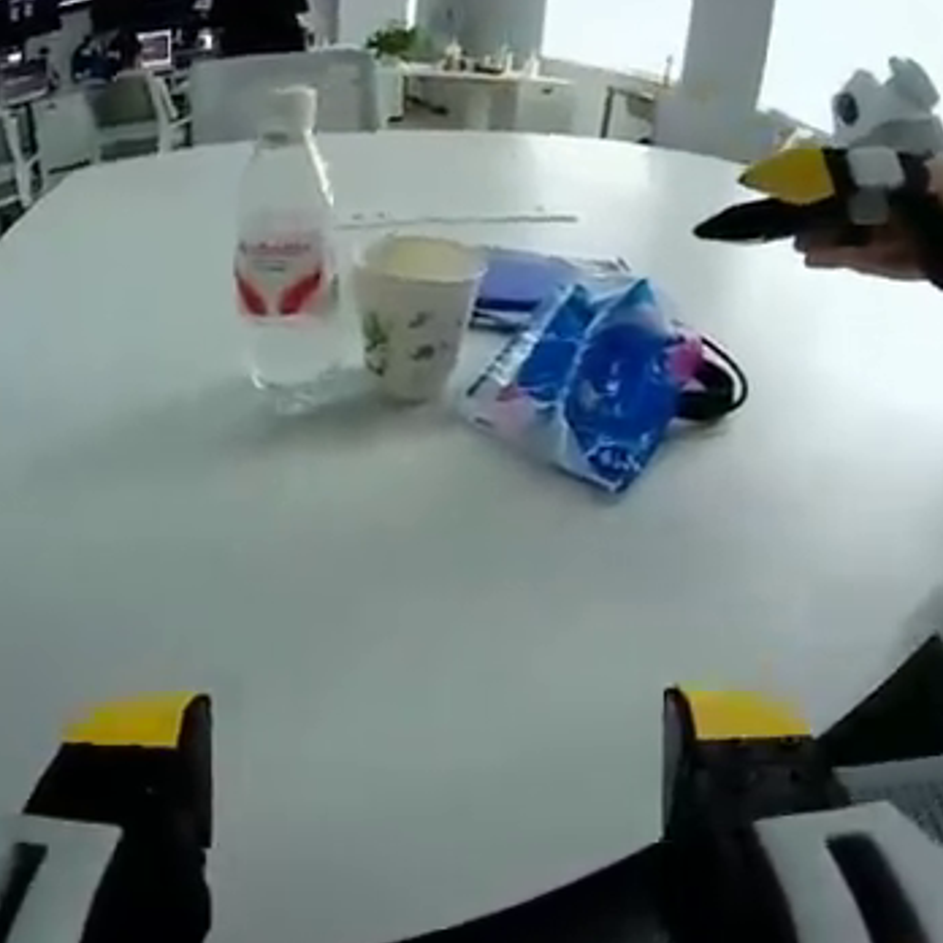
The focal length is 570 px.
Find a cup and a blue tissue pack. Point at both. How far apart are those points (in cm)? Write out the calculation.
Cup: at (415, 283), depth ≈ 27.8 cm
Blue tissue pack: at (586, 386), depth ≈ 31.3 cm
Gap in the image plane ≈ 10.6 cm
Depth gap = 31.3 - 27.8 = 3.5 cm
Distance = √(gap in the image plane² + depth gap²) = √(10.6² + 3.5²) = 11.2 cm
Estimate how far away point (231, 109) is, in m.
1.064
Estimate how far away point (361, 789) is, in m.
0.169
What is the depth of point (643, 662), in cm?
21.2
